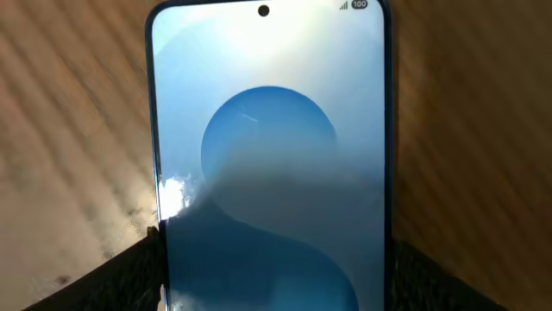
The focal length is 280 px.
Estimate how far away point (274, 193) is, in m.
0.09
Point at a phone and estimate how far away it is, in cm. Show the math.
Location: (269, 69)
Opposite edges: (153, 155), (392, 155)
Size in the image = 392 - 153 = 239 px
True size: about 7.7 cm
Distance = focal length * true size / size in the image = 280 * 7.7 / 239 = 9.0 cm
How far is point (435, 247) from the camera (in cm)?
9.8
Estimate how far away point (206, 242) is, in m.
0.09
